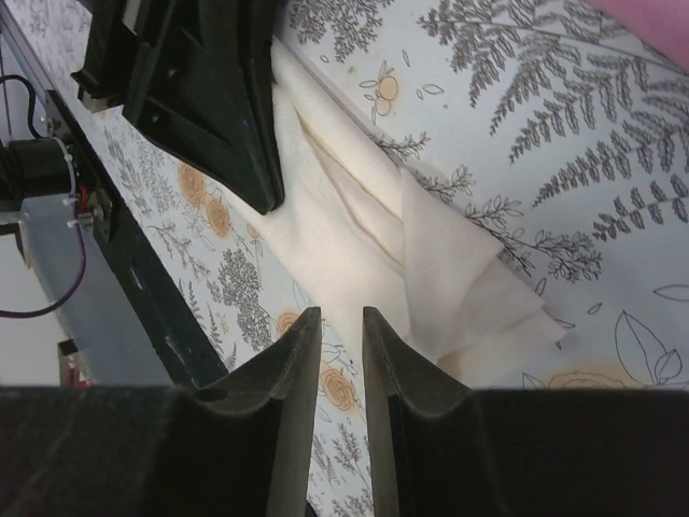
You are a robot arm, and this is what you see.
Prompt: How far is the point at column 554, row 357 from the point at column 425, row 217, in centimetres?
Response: Around 7.2 centimetres, point to point.

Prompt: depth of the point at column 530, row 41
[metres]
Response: The camera is 0.137 metres from the point at column 530, row 41.

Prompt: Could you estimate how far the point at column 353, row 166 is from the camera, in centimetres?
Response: Depth: 18.8 centimetres.

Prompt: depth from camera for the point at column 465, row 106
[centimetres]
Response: I'd estimate 15.8 centimetres.

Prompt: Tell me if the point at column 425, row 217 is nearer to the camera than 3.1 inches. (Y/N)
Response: N

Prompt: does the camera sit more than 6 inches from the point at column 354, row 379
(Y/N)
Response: Y

